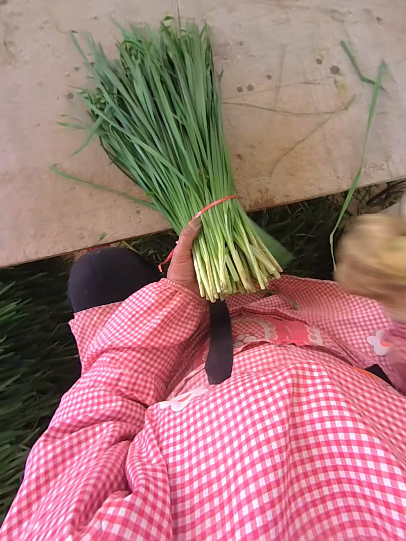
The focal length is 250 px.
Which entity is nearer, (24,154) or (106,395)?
(106,395)

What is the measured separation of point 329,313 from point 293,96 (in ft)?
1.253

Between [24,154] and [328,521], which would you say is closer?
[328,521]

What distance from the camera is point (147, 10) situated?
1.505 feet

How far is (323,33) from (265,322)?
53.0 centimetres

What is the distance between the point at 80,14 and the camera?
1.465 feet

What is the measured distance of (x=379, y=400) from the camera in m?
0.191

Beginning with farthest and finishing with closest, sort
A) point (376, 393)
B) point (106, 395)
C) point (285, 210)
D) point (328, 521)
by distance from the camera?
point (285, 210), point (106, 395), point (376, 393), point (328, 521)

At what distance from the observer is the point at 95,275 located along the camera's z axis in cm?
34.2

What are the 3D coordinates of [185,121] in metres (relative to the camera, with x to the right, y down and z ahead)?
(-0.025, -0.213, 0.353)

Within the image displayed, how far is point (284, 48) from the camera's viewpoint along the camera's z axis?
1.472 feet

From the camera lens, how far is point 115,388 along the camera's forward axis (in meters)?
0.275

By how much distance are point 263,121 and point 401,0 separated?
33.9 centimetres

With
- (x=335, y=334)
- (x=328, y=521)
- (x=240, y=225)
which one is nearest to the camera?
(x=328, y=521)

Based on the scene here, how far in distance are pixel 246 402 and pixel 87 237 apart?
13.94 inches

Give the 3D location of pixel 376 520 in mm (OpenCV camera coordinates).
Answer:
(96, 138, 136)

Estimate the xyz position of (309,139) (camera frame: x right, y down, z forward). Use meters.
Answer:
(0.186, -0.229, 0.433)

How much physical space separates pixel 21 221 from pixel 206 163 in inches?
12.55

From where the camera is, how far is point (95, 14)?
1.466 feet

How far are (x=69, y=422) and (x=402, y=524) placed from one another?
25.5 cm

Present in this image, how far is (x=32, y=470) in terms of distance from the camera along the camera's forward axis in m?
0.203

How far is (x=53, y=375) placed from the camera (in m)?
0.566

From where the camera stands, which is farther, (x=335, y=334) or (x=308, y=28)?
(x=308, y=28)
